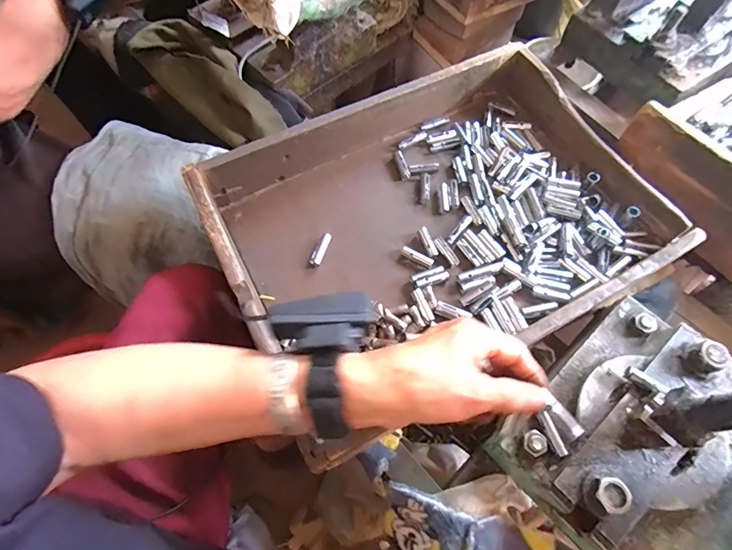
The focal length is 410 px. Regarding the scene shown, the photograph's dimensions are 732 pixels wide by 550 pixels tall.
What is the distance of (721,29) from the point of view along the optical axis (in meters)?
0.629

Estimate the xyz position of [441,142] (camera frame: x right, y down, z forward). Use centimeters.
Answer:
(9.7, -17.1, 52.5)

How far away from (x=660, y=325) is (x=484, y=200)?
22.1cm

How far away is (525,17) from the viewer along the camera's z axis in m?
1.233

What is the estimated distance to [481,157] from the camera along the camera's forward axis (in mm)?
511

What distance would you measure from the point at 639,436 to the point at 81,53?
1011 mm

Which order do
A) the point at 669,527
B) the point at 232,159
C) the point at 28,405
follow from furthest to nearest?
the point at 232,159 → the point at 669,527 → the point at 28,405

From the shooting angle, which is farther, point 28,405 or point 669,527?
point 669,527

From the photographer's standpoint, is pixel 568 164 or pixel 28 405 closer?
pixel 28 405

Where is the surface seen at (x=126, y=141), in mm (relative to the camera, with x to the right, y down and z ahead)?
(-306, -171, 519)

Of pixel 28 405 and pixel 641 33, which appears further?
pixel 641 33

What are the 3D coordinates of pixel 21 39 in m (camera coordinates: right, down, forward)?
(-0.380, -0.260, 0.448)

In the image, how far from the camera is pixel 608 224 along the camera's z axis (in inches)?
17.76

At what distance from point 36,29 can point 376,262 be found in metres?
0.491

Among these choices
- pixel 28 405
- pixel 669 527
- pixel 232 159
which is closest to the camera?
pixel 28 405

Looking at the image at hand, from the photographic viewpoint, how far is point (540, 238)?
0.451m

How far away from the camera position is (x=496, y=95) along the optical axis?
1.887ft

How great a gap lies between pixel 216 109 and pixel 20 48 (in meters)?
0.247

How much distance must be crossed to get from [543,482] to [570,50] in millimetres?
693

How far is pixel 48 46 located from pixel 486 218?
0.563 metres

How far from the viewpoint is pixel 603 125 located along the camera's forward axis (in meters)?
0.637

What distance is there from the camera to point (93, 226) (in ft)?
1.601

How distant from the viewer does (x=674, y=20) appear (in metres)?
0.584
